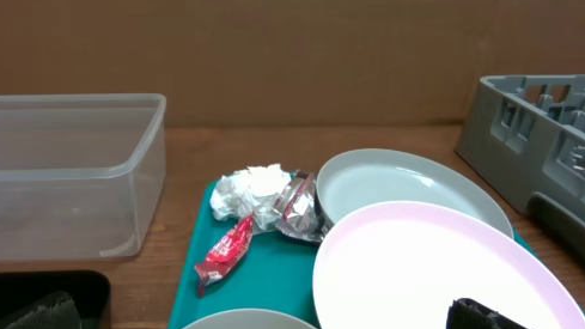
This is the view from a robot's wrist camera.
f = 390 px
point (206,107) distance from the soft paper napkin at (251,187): 278 millimetres
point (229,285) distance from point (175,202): 146 millimetres
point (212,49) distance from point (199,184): 220 millimetres
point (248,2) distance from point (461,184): 364 millimetres
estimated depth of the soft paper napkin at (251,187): 374 millimetres
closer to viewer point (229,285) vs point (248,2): point (229,285)
